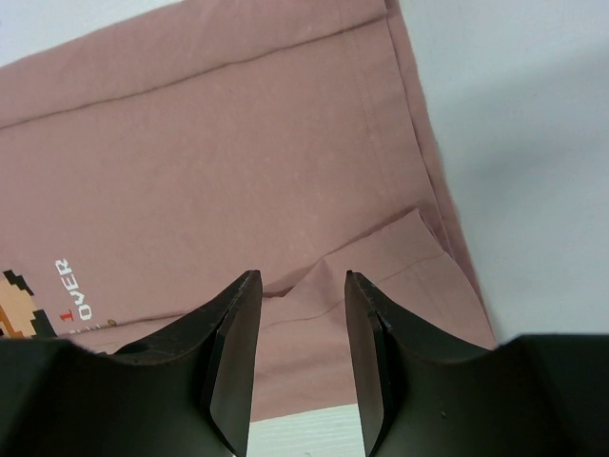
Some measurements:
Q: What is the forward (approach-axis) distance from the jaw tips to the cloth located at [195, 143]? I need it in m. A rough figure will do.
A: 0.13
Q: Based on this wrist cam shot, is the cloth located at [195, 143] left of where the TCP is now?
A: yes
